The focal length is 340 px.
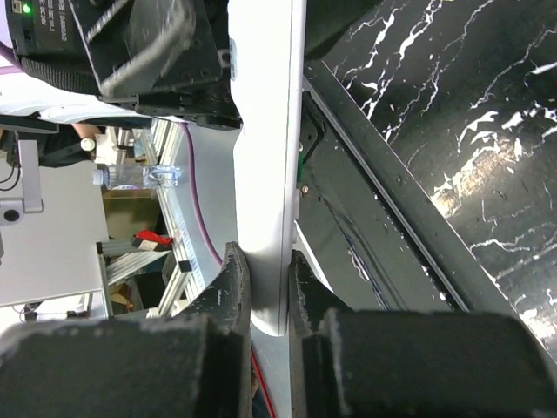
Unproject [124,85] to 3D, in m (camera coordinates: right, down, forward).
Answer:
(-0.067, -0.054, 0.145)

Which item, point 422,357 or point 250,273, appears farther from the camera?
point 250,273

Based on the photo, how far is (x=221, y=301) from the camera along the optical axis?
0.287 feet

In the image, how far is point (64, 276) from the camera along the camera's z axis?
2.117 m

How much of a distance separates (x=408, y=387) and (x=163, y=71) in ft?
0.449

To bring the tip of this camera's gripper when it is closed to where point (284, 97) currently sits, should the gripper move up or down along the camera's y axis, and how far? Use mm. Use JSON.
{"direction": "up", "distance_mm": 51}

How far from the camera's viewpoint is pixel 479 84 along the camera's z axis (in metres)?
0.267

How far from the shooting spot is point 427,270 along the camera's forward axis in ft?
1.024

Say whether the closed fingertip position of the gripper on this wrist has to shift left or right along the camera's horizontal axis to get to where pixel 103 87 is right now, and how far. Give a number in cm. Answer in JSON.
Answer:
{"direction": "left", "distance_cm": 7.7}

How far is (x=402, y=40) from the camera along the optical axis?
319 millimetres

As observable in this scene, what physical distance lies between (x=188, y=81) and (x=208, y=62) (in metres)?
0.015

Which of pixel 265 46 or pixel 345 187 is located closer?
pixel 265 46

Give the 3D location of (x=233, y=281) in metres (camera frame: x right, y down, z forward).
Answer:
(-0.014, 0.021, 0.102)

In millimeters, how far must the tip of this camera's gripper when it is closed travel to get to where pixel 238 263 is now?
35

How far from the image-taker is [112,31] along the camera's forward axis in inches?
5.58

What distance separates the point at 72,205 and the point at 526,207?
2.584 metres

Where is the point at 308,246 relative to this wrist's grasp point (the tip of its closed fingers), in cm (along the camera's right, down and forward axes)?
(3.6, 2.3, 29.0)

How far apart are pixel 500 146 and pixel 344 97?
179mm

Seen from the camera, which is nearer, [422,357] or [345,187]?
[422,357]

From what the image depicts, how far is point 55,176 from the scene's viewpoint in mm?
2279

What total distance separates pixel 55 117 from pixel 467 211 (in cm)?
48.0

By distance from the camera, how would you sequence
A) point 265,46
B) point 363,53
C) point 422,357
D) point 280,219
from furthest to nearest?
point 363,53 > point 280,219 > point 265,46 > point 422,357

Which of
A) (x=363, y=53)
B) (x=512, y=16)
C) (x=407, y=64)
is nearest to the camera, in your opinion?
(x=512, y=16)

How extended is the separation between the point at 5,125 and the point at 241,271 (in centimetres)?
45.3

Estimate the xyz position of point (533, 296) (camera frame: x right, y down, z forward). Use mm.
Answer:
(183, 61, 245)

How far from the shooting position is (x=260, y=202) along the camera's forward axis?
0.355 ft

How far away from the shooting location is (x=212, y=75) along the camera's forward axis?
0.178m
